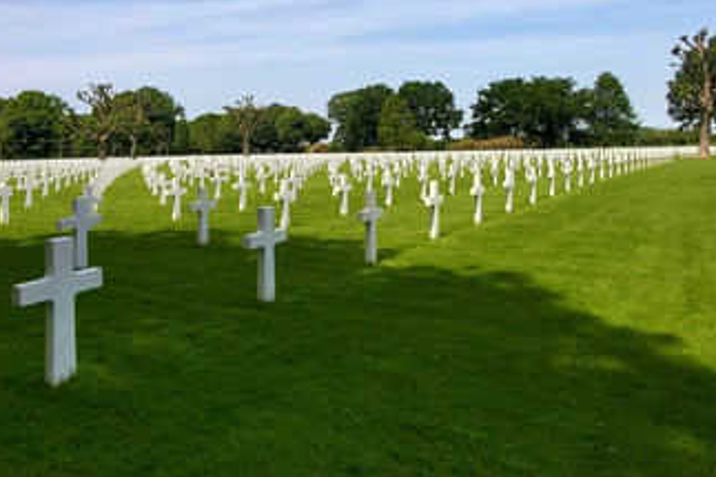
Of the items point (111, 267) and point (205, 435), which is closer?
point (205, 435)

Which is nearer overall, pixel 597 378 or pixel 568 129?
pixel 597 378

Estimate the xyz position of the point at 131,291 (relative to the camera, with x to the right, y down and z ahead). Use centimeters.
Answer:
(-237, 54, 732)

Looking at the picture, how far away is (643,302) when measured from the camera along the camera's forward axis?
6.83m

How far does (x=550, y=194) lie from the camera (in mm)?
18212

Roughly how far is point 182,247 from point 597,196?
37.6ft

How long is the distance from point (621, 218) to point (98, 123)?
47804mm

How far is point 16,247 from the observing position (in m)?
10.5

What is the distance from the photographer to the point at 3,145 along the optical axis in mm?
73747

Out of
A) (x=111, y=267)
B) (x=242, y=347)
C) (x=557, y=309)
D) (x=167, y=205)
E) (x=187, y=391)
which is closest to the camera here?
(x=187, y=391)

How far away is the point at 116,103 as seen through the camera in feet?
181

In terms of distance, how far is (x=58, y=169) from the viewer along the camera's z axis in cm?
2708

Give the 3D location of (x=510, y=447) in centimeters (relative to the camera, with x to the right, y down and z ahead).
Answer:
(80, 108, 377)

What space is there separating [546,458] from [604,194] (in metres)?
15.9

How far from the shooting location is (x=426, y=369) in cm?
494

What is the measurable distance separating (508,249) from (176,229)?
20.3 feet

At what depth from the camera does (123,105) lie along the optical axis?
54.8 metres

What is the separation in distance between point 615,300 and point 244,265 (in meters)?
4.46

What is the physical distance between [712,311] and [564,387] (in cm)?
274

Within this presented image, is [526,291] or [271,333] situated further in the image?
[526,291]

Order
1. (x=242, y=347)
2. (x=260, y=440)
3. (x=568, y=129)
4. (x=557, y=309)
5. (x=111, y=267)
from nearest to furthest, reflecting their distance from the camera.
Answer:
1. (x=260, y=440)
2. (x=242, y=347)
3. (x=557, y=309)
4. (x=111, y=267)
5. (x=568, y=129)

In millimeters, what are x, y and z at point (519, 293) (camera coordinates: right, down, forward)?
(1662, 549, 7191)

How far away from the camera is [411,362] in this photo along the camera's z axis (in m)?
5.08
